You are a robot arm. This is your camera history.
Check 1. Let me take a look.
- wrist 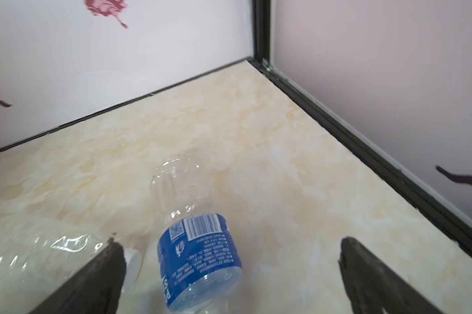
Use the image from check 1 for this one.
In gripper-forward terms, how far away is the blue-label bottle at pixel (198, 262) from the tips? about 41 millimetres
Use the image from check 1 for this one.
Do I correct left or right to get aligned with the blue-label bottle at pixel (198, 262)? left
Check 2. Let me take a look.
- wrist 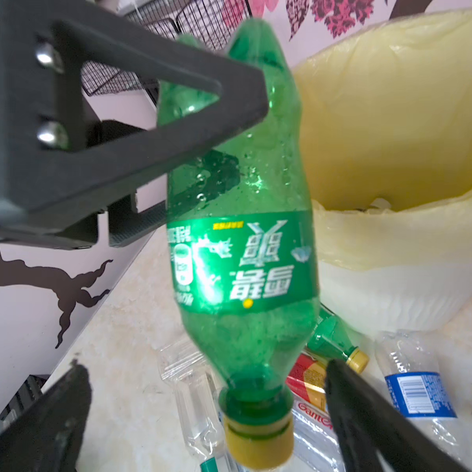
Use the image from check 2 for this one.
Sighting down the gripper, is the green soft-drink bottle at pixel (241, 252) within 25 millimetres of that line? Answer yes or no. no
